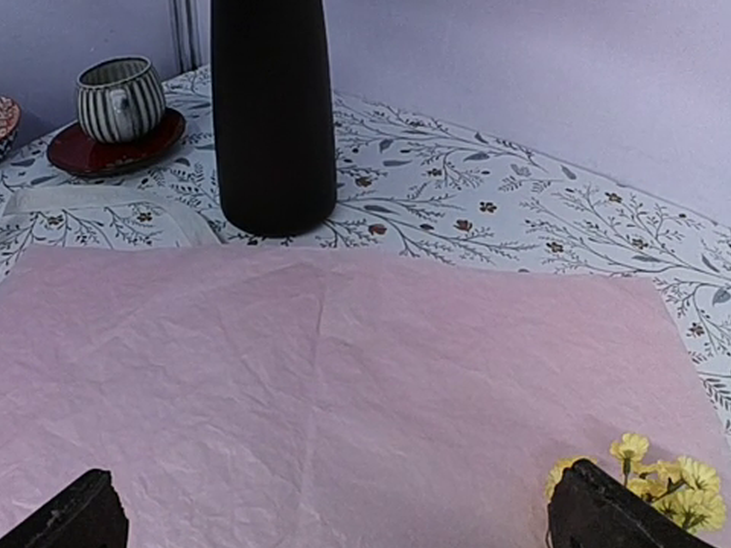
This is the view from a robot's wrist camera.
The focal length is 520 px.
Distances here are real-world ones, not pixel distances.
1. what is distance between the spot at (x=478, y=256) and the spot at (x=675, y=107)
0.262 m
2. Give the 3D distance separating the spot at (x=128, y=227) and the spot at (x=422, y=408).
0.287 m
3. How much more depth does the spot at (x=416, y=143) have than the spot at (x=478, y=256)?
0.139 m
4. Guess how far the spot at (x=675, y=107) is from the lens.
0.429 m
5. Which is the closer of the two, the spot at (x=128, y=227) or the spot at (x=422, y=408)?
the spot at (x=422, y=408)
